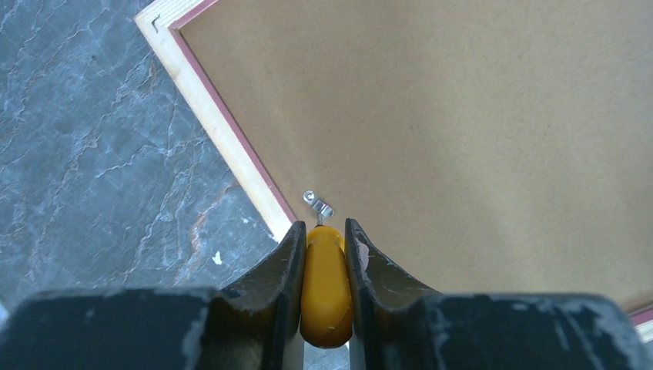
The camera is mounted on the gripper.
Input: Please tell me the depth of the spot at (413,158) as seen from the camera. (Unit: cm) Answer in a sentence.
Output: The spot at (413,158) has a depth from the camera of 20.8cm.
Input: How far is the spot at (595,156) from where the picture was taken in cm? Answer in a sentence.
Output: The spot at (595,156) is at a depth of 19.8cm.
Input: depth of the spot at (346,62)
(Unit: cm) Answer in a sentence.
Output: The spot at (346,62) lies at roughly 19.7cm from the camera.
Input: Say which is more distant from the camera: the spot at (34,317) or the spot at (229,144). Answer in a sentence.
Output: Looking at the spot at (34,317) and the spot at (229,144), the one further back is the spot at (229,144).
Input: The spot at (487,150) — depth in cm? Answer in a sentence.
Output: The estimated depth of the spot at (487,150) from the camera is 20.3cm.
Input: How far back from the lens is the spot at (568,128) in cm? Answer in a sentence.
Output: The spot at (568,128) has a depth from the camera of 19.6cm.
